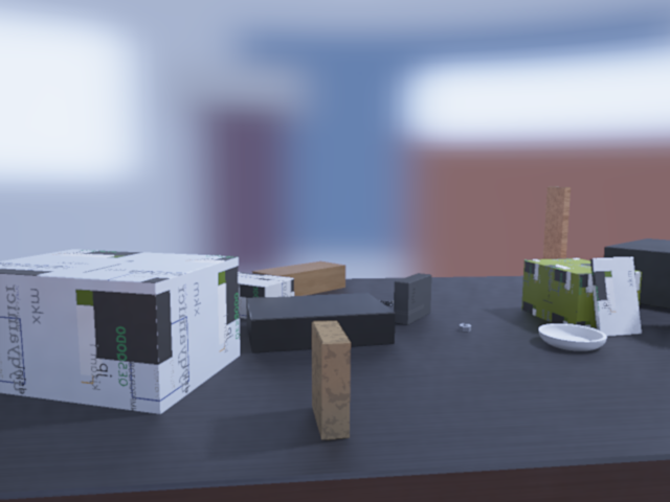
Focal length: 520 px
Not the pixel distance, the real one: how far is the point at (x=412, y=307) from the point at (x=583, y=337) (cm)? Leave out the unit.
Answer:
15.4
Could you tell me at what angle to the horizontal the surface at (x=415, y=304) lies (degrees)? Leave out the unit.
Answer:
90
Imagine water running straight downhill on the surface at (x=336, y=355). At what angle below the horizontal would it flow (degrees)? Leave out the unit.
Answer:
90
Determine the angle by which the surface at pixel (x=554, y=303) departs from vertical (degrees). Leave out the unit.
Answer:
0
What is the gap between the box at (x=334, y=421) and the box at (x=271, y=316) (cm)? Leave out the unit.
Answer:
11.0
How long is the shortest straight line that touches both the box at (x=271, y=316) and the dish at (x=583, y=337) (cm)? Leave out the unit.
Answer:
12.6
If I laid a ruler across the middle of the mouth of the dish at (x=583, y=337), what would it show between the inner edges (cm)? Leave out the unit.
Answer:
4.8
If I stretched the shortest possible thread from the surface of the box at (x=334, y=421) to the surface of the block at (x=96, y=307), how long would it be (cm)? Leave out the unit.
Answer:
8.5
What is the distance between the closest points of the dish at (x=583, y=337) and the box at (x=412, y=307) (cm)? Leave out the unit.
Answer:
11.6
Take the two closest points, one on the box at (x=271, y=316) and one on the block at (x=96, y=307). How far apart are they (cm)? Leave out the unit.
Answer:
1.0
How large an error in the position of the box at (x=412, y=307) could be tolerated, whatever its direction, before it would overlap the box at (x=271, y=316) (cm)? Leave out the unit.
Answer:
2.1
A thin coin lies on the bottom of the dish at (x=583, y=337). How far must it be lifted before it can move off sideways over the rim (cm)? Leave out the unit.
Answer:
0.9
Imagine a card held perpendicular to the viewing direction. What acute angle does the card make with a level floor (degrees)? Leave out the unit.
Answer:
82
